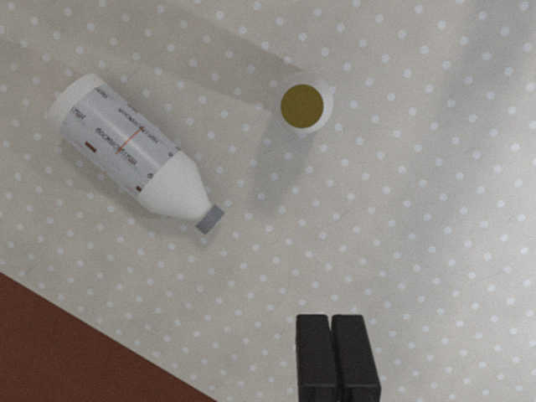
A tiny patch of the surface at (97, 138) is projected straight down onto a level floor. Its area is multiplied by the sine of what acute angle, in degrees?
89
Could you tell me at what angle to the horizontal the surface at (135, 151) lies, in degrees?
24
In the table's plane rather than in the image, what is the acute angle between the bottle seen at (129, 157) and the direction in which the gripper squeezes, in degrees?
42
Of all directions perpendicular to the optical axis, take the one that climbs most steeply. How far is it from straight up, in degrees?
74
